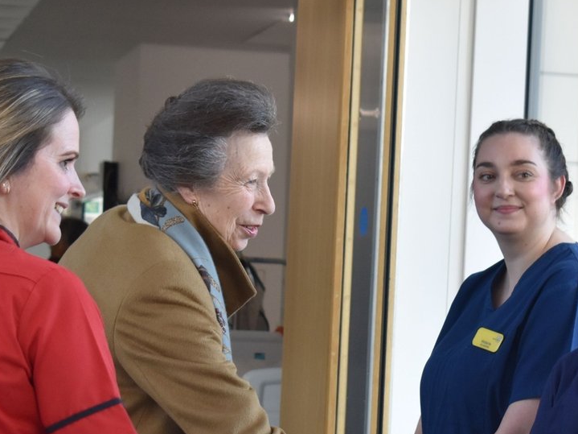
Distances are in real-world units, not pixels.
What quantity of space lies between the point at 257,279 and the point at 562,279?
464cm

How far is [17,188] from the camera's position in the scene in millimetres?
1745

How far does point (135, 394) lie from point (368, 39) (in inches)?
80.5

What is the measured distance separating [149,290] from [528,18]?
2168 millimetres

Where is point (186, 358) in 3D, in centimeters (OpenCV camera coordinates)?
(-16, 22, 209)

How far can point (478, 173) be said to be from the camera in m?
2.99

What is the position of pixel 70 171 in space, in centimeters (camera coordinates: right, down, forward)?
(-29, -6, 183)

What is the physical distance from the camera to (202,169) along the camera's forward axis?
7.68ft

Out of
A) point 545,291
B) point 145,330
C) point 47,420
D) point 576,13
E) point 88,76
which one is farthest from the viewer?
point 88,76

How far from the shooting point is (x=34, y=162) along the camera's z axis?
1.76 meters

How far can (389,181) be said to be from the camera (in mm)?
3820

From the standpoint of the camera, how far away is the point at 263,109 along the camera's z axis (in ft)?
7.96

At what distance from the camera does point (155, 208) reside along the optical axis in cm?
228

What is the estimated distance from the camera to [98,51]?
42.0ft

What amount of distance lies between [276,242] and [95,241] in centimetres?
831

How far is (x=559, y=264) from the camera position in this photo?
109 inches

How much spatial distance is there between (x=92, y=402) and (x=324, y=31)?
2806mm

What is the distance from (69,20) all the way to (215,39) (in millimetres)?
1213

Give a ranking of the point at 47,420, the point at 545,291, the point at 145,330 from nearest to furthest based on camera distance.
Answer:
the point at 47,420
the point at 145,330
the point at 545,291

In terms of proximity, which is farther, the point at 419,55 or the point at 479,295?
the point at 419,55

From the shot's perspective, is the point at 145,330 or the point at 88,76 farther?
the point at 88,76

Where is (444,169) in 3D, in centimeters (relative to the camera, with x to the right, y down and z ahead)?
(45, -14, 385)
